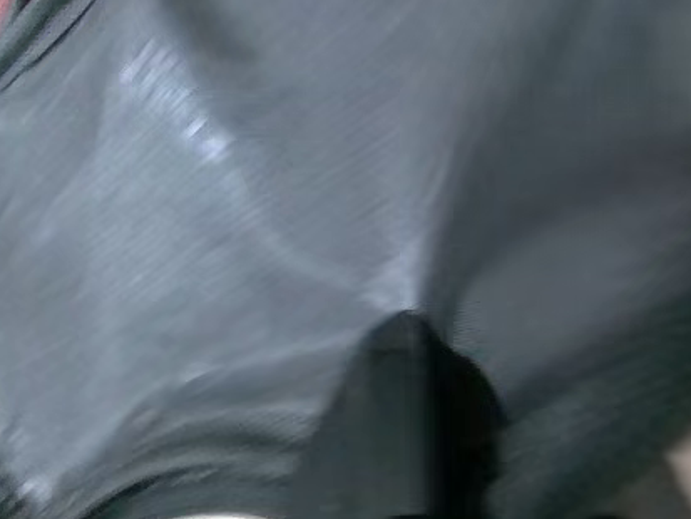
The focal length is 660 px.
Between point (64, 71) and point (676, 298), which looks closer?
point (676, 298)

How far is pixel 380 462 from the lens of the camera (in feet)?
0.215

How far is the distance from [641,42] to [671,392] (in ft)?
0.179

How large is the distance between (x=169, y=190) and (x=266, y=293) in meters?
0.035

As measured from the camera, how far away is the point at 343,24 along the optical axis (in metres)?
0.115

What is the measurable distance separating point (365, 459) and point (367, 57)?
7.1cm

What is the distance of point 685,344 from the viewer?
86 millimetres

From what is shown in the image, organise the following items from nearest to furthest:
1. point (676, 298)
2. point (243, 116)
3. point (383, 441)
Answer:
point (383, 441) → point (676, 298) → point (243, 116)

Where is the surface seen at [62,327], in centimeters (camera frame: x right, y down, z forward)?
(-6.5, 1.6, 15.6)

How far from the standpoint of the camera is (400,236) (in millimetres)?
102

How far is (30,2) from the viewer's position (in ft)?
0.554

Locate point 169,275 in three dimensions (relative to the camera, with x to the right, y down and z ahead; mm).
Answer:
(-35, 3, 134)

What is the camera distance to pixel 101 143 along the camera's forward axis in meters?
0.153

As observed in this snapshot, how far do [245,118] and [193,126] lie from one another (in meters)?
0.013

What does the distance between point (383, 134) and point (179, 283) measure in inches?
2.06

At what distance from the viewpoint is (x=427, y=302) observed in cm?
9.4

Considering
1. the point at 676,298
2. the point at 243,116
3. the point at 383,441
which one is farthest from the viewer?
the point at 243,116

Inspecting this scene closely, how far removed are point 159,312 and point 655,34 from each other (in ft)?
0.337

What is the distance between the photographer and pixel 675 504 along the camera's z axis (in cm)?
6.2

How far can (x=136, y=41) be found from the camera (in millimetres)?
145

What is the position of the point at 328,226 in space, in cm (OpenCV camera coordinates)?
(-0.3, -0.5, 11.1)

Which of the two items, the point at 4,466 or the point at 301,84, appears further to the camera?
the point at 4,466

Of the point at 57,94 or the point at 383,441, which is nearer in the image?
the point at 383,441
